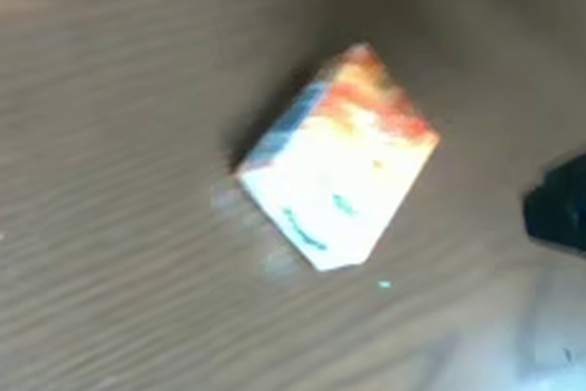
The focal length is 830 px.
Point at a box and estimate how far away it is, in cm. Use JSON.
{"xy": [331, 166], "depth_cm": 30.2}
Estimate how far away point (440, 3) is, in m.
0.404
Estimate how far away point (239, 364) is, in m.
0.298
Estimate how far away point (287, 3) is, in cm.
34.3
